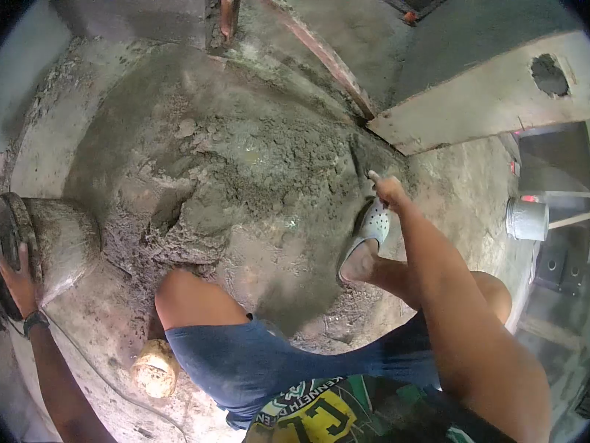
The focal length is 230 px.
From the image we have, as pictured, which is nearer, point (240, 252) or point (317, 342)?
point (240, 252)

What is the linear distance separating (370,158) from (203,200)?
1.723 ft

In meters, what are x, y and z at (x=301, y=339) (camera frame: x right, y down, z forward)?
(0.023, 0.406, 0.711)

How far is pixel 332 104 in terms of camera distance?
721 millimetres

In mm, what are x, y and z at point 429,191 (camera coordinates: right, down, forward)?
(591, -138, 868)

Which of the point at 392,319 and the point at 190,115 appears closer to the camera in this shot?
the point at 190,115

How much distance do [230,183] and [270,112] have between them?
251mm

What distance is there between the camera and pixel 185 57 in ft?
1.888

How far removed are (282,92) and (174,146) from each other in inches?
14.90

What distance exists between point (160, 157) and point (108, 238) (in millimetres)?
319

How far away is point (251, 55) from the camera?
643 mm

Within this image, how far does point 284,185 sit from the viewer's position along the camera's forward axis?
0.651 meters

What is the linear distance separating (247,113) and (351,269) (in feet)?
1.849

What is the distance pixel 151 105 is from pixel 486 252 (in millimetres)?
1859

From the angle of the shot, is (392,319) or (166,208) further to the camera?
(392,319)

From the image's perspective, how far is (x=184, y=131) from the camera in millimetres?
573

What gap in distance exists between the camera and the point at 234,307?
0.405 meters

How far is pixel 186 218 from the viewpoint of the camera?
0.518 m

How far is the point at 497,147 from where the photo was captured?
1.099m

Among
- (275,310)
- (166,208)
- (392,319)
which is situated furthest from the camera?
(392,319)

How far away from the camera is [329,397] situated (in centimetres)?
24.0

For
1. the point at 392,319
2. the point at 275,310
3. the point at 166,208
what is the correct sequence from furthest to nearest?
1. the point at 392,319
2. the point at 275,310
3. the point at 166,208

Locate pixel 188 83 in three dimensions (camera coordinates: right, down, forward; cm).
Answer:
(-34.3, -45.3, 58.0)
